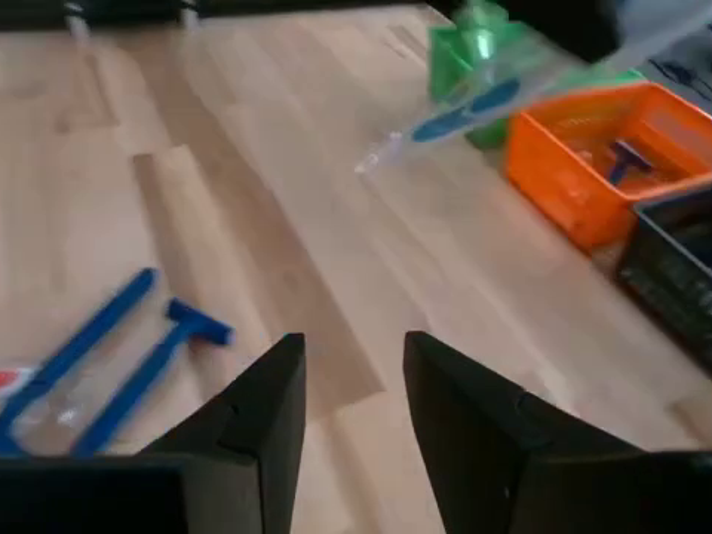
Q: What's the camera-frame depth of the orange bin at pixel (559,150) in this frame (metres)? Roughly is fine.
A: In camera coordinates, the orange bin at pixel (559,150) has a depth of 0.31 m.
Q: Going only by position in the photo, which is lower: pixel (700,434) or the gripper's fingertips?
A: In the photo, pixel (700,434) appears lower than the gripper's fingertips.
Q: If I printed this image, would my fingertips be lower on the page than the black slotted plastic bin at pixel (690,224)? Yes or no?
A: Yes.
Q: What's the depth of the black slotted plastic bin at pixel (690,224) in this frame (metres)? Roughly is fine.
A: In camera coordinates, the black slotted plastic bin at pixel (690,224) has a depth of 0.32 m.
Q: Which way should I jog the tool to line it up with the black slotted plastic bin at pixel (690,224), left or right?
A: From the hand's current position, the black slotted plastic bin at pixel (690,224) is to the right.
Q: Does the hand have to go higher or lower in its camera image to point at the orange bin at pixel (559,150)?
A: Aiming the end effector at the orange bin at pixel (559,150) requires, in the camera image, a move up.
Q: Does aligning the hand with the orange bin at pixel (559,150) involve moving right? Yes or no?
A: Yes
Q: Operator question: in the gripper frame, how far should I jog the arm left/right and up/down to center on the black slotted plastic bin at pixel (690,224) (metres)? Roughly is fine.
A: To line the gripper up with the black slotted plastic bin at pixel (690,224) in its own frame, it should move 0.24 m to the right and 0.03 m down.
